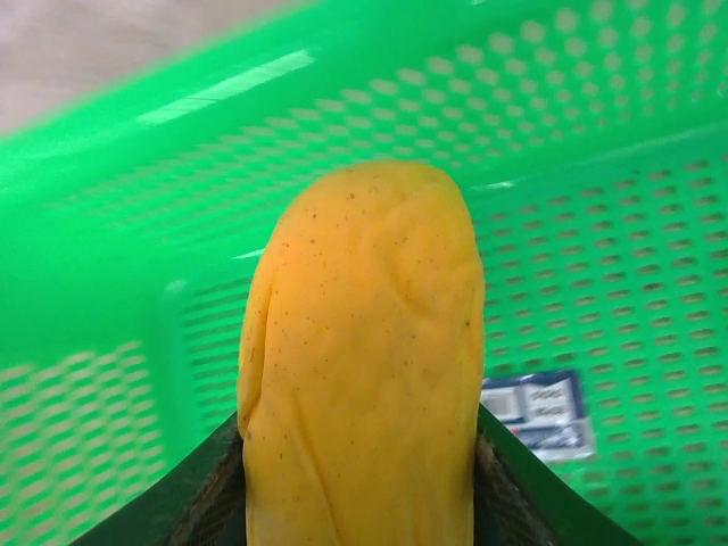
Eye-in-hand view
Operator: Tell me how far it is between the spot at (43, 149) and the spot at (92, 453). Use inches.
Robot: 5.1
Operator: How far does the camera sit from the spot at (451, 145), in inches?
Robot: 5.7
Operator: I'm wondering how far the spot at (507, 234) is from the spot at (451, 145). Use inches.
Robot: 1.9
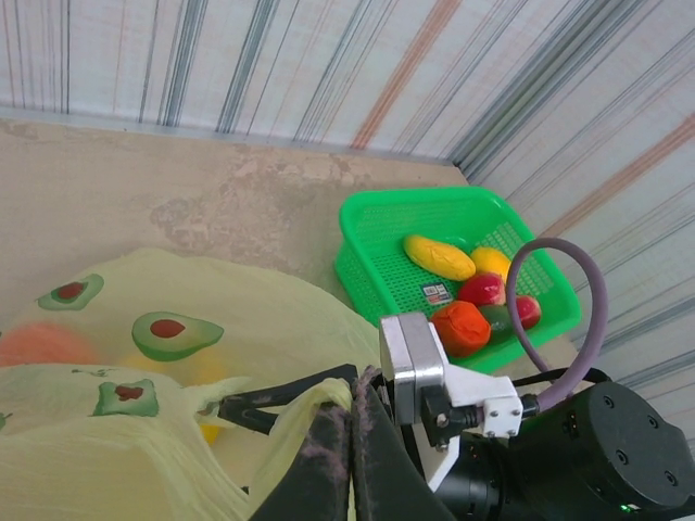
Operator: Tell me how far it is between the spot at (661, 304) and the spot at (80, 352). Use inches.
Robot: 32.2
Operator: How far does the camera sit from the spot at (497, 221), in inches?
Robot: 28.7
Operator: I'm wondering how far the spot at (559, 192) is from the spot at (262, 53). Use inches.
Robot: 23.7
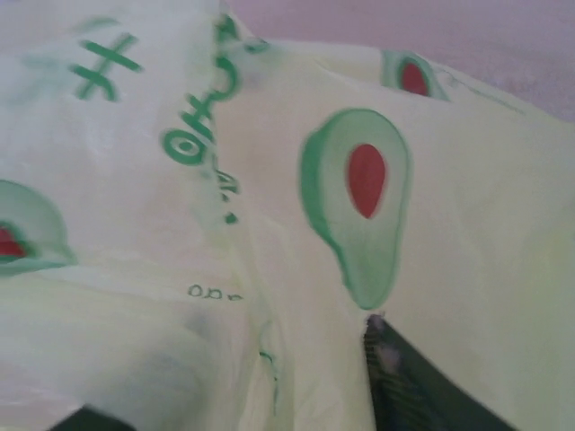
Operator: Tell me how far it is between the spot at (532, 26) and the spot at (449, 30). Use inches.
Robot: 2.2
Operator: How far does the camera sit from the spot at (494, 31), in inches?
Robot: 10.7
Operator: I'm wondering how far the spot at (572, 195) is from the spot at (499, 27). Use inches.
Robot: 5.6
